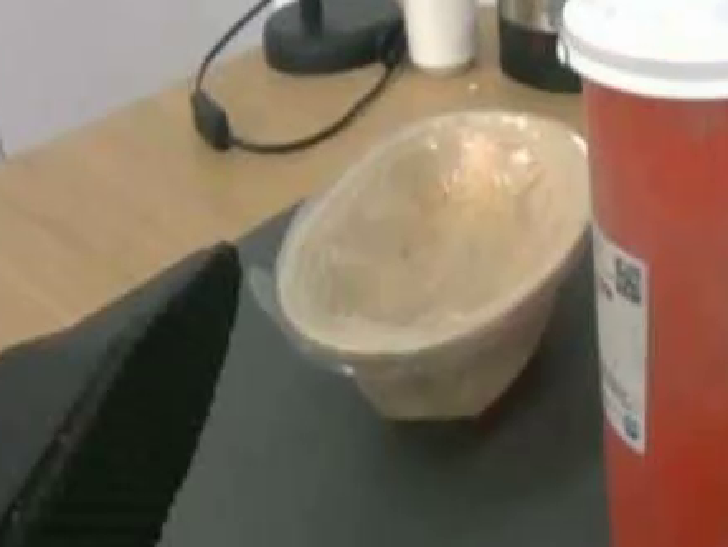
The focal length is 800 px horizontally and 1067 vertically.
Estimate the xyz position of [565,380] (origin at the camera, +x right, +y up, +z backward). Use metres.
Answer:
(0.107, -0.043, -0.417)

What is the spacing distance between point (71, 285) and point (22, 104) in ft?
2.262

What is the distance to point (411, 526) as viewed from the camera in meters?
0.365

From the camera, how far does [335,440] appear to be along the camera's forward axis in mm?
415

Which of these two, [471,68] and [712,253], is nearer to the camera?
[712,253]

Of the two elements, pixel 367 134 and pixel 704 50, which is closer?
pixel 704 50

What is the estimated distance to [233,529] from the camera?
382mm

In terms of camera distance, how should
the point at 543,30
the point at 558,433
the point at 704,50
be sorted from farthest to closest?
the point at 543,30, the point at 558,433, the point at 704,50

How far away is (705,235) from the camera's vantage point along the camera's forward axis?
221 mm

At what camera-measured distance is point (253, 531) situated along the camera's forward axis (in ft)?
1.246

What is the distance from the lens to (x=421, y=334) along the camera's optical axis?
34.0cm

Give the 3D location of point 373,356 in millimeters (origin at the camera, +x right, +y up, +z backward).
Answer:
(5, -26, -339)

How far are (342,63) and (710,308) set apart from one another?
0.610m

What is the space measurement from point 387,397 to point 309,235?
0.258 ft

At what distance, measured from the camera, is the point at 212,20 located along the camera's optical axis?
48.55 inches

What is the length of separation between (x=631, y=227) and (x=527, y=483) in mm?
159

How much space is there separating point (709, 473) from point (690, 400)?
0.086 ft

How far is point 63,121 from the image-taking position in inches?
47.90

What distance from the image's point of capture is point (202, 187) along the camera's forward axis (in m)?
0.660

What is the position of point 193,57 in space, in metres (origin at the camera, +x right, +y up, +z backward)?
(-0.243, 0.239, -1.243)

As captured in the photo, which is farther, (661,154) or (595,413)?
(595,413)

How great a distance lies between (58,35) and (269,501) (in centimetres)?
92.4

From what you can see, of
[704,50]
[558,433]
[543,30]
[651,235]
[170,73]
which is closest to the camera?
[704,50]
